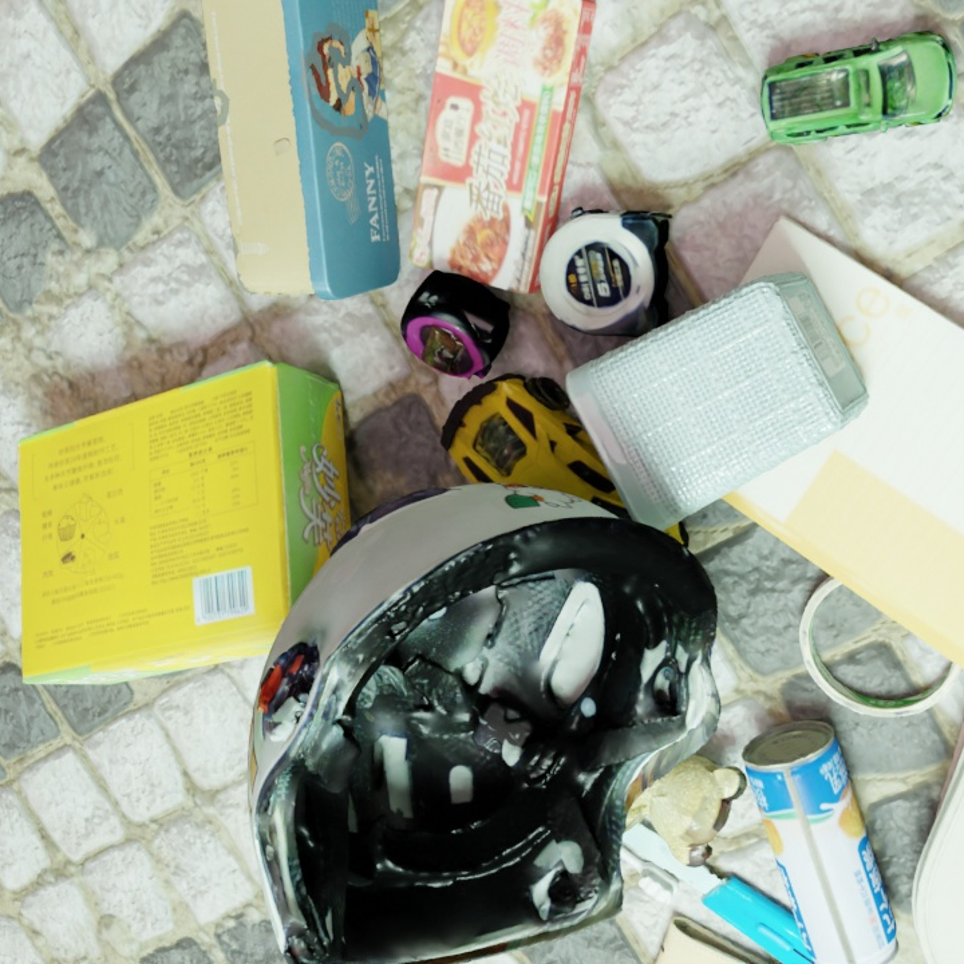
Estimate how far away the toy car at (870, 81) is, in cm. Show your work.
Opposite edges: (761, 103), (955, 72)
Physical size ≈ 9.2 cm
Size in pixels = √((955 - 761)² + (103 - 72)²) = 196 px
Focal length ≈ 1230 px
Depth = focal length · physical size / size in pixels = 1230 · 9.2 / 196 = 57.7 cm
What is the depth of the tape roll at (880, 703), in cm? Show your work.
Opposite edges: (807, 600), (942, 698)
Physical size ≈ 8.9 cm
Size in pixels = √((942 - 807)² + (698 - 600)²) = 167 px
Depth = focal length · physical size / size in pixels = 1230 · 8.9 / 167 = 65.6 cm
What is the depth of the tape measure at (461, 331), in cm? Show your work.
Opposite edges: (408, 302), (502, 349)
Physical size ≈ 5.7 cm
Size in pixels = √((502 - 408)² + (349 - 302)²) = 105 px
Depth = focal length · physical size / size in pixels = 1230 · 5.7 / 105 = 66.8 cm
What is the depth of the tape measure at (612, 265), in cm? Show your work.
Opposite edges: (538, 272), (669, 272)
Physical size ≈ 6.9 cm
Size in pixels = 669 - 538 = 131 px
Depth = focal length · physical size / size in pixels = 1230 · 6.9 / 131 = 64.8 cm
